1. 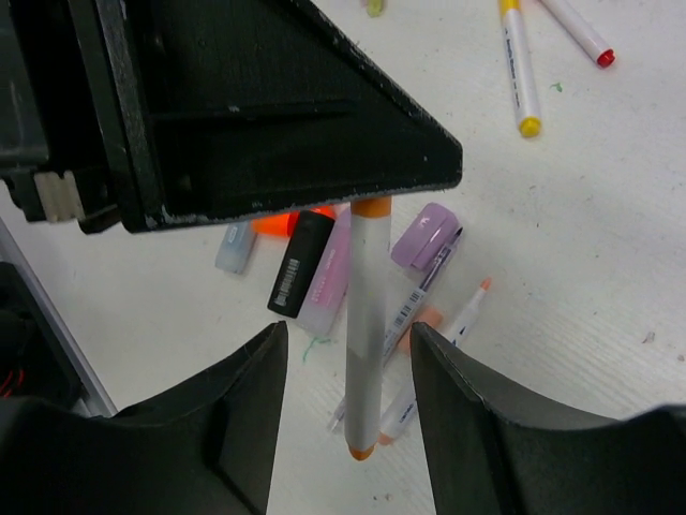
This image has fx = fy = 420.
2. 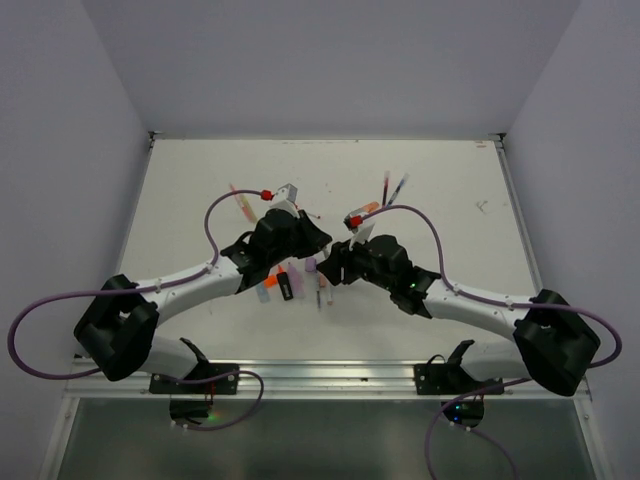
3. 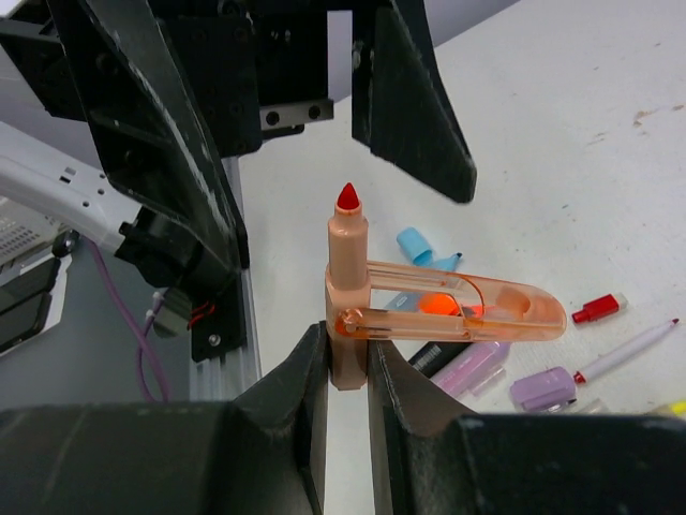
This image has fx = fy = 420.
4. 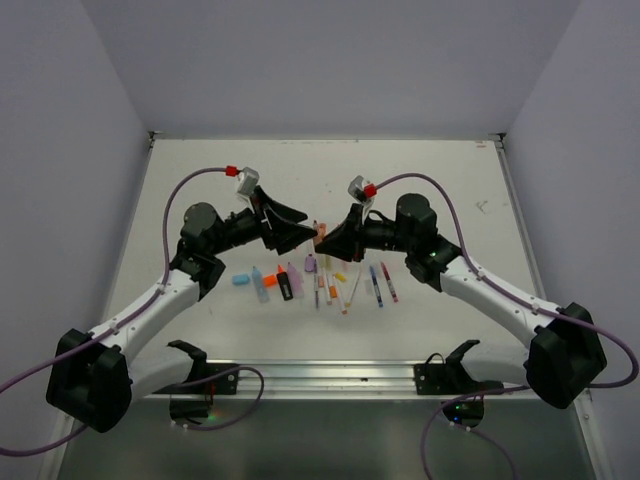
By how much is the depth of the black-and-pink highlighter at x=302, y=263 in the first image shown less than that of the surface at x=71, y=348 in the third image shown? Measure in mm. 313 millimeters.
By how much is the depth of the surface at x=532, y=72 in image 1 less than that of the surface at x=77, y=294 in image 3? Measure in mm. 393 millimeters.
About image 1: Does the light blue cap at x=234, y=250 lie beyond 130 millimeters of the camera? Yes.
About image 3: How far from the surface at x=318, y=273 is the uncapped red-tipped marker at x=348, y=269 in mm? 378 millimeters.
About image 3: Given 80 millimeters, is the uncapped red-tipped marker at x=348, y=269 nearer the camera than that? No.
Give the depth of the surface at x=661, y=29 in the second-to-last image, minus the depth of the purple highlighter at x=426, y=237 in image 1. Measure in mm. 218 millimeters.
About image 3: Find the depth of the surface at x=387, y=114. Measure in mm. 152 millimeters.
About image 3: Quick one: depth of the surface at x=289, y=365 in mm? 99 millimeters.
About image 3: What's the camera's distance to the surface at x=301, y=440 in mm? 61 millimeters.
